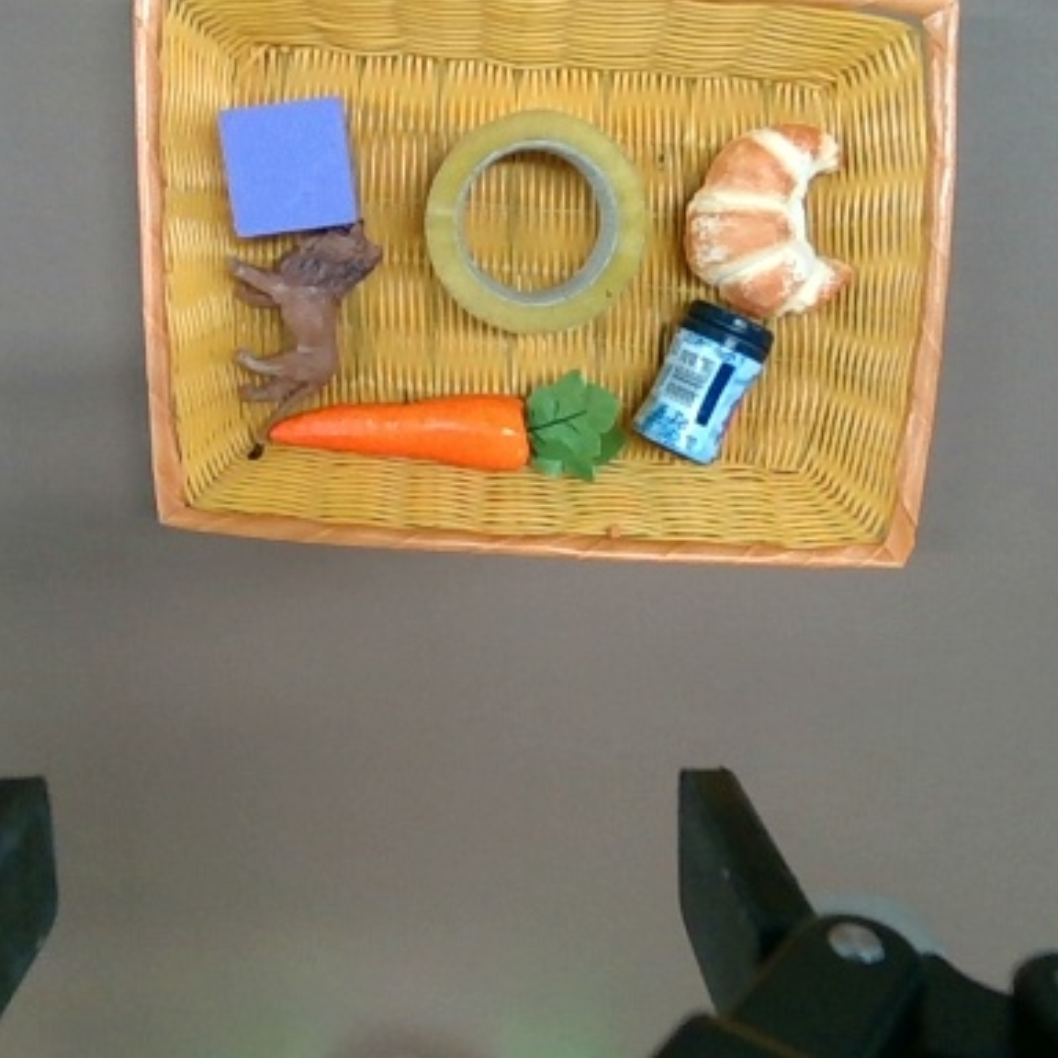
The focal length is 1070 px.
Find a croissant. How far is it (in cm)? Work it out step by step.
Pixel: (748, 246)
Opposite edges: (756, 130), (773, 314)
Apparent size = sqrt((773 - 756)^2 + (314 - 130)^2) = 185 px
Real size ≈ 9.4 cm
Distance from the camera = focal length * real size / apparent size = 1070 * 9.4 / 185 = 54.4 cm
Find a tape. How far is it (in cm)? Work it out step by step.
Pixel: (571, 301)
Opposite edges: (457, 300), (613, 144)
Apparent size = sqrt((613 - 457)^2 + (300 - 144)^2) = 221 px
Real size ≈ 11.0 cm
Distance from the camera = focal length * real size / apparent size = 1070 * 11.0 / 221 = 53.3 cm
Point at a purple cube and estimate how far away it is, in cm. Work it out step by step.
Pixel: (287, 163)
Opposite edges: (279, 104), (297, 230)
Apparent size = sqrt((297 - 279)^2 + (230 - 104)^2) = 127 px
Real size ≈ 6.0 cm
Distance from the camera = focal length * real size / apparent size = 1070 * 6.0 / 127 = 50.6 cm
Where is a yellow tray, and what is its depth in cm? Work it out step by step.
Pixel: (673, 64)
Opposite edges: (142, 246), (946, 277)
Apparent size = sqrt((946 - 142)^2 + (277 - 246)^2) = 805 px
Real size ≈ 39.6 cm
Distance from the camera = focal length * real size / apparent size = 1070 * 39.6 / 805 = 52.6 cm
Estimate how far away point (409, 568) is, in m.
0.616
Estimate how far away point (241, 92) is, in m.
0.564
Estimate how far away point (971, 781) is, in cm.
63.2
